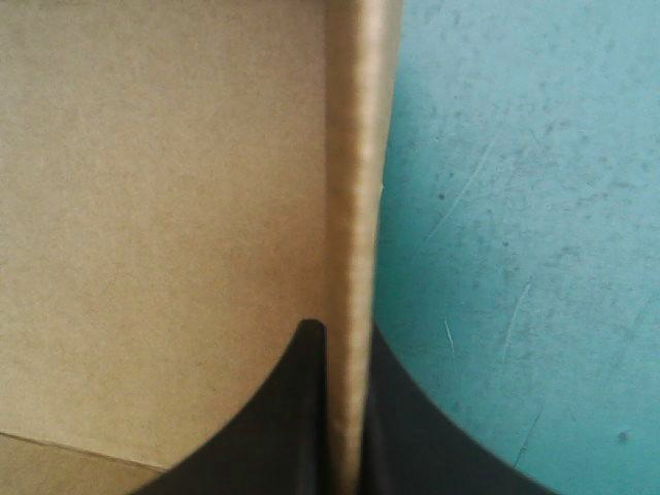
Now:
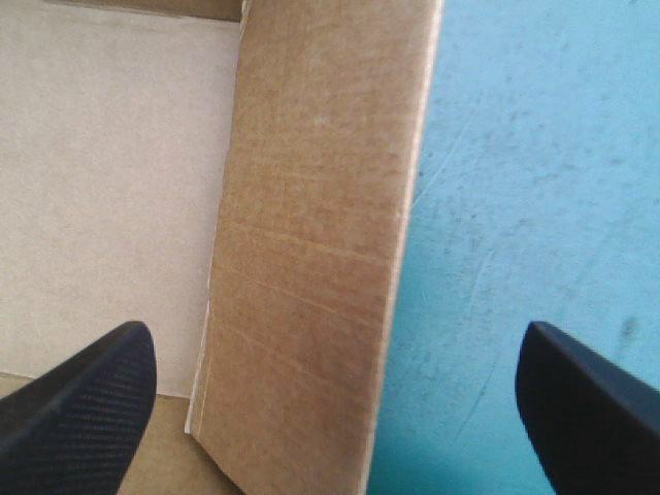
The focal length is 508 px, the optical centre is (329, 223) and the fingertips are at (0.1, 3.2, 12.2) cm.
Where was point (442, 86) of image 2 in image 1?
[464, 96]
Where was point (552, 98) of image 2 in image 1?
[596, 105]
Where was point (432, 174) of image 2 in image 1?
[455, 197]
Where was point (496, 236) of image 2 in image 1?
[534, 267]
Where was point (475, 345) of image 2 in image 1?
[513, 394]
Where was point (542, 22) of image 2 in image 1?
[580, 18]
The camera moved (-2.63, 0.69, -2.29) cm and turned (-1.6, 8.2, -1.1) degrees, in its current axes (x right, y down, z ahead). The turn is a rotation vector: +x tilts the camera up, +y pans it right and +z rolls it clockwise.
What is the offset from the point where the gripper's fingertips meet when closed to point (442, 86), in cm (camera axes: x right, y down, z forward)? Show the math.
Match in image 1: (464, 96)
Lens distortion: small
Without the rotation = (464, 96) rotated by (1.6, -8.2, 1.1) degrees = (392, 86)
Shift in x = 392 - 442 = -50 px
Pixels from centre = 392 - 329 = 63 px
Depth = (focal length * move right - pixels from centre * move ahead) / shift = (508 * (-2.63) - 63 * (-2.29)) / (-50) = (-1336.04 - (-144.27)) / (-50) = -1191.77 / (-50) = 23.8 cm
Right of the camera = (x - centre x) * depth / focal length = (442 - 329) * 23.8 / 508 = 5.3 cm
Down from the camera = (y - centre y) * depth / focal length = (86 - 223) * 23.8 / 508 = -6.4 cm
Offset = (right, down, depth) - fingertips = (5.3, -6.4, 23.8) - (0.1, 3.2, 12.2) = (5.2, -9.6, 11.6) cm
Between the fingers? no
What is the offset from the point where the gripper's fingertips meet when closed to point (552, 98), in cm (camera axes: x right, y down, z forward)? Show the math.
Match in image 1: (596, 105)
Lens distortion: small
Without the rotation = (596, 105) rotated by (1.6, -8.2, 1.1) degrees = (513, 102)
Shift in x = 513 - 552 = -39 px
Pixels from centre = 513 - 329 = 184 px
Depth = (focal length * move right - pixels from centre * move ahead) / shift = (508 * (-2.63) - 184 * (-2.29)) / (-39) = (-1336.04 - (-421.36)) / (-39) = -914.68 / (-39) = 23.5 cm
Right of the camera: about 10.2 cm
Down from the camera: about -5.7 cm
Offset = (right, down, depth) - fingertips = (10.2, -5.7, 23.5) - (0.1, 3.2, 12.2) = (10.1, -8.9, 11.3) cm
Between the fingers? no
